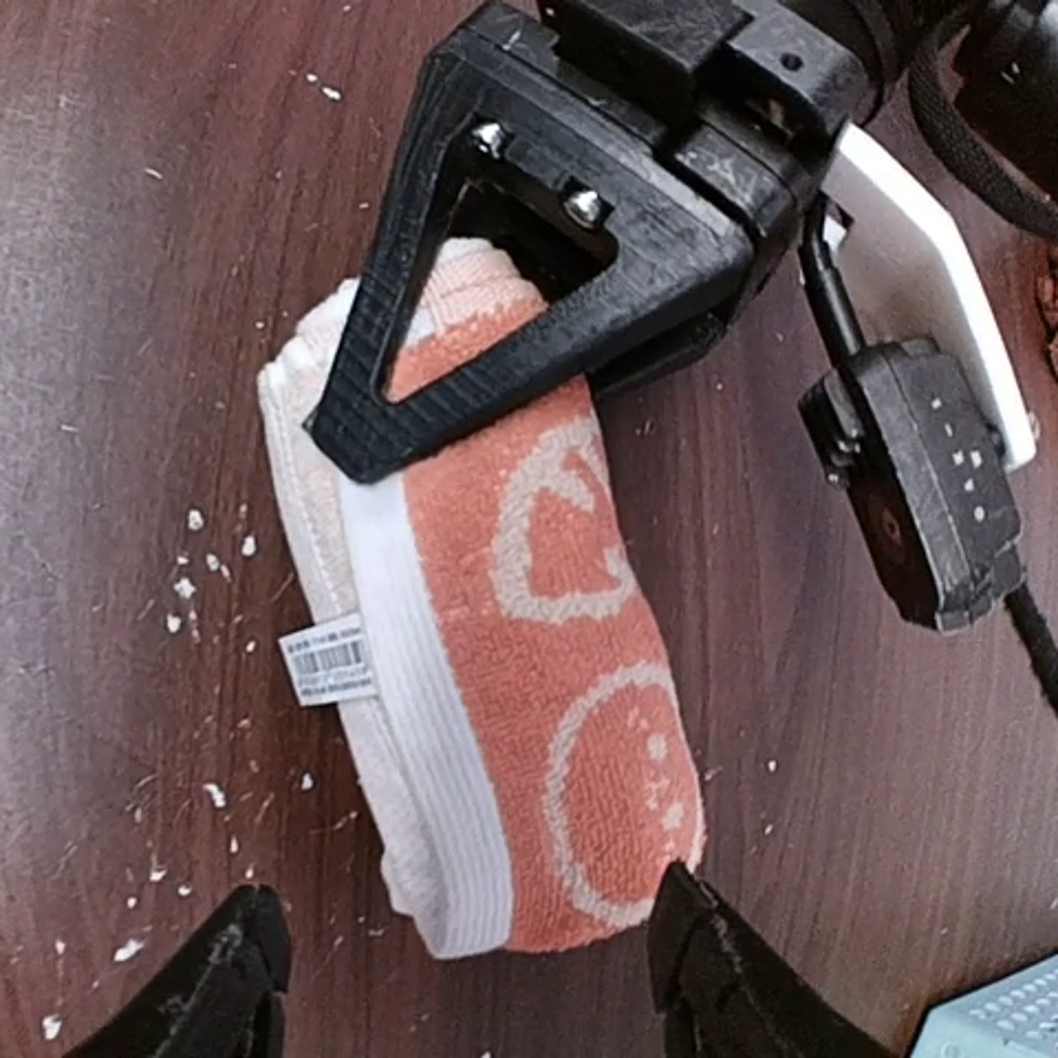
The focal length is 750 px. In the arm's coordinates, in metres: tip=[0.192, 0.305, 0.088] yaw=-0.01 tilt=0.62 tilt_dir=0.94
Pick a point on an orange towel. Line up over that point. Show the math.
Orange towel: pixel (545, 792)
Spot straight below the gripper: (389, 838)
Gap right in the image ≈ 0.023 m
Gap up in the image ≈ 0.011 m
Image right, in the arm's axes = (cos(yaw), sin(yaw)) = (cos(-0.01), sin(-0.01)) = (1.000, -0.010)
Image up, in the arm's axes = (-sin(yaw), cos(yaw)) = (0.010, 1.000)
Move = gap right · image right + gap up · image up = 0.023 · (1.000, -0.010) + 0.011 · (0.010, 1.000) = (0.023, 0.011) m
New position = tip + move = (0.192, 0.305) + (0.023, 0.011) = (0.215, 0.316) m
Distance to move = √(0.023² + 0.011²) = 0.025 m
Lined up before moving (within 0.02 m)? 0.025 ≥ 0.02, so no
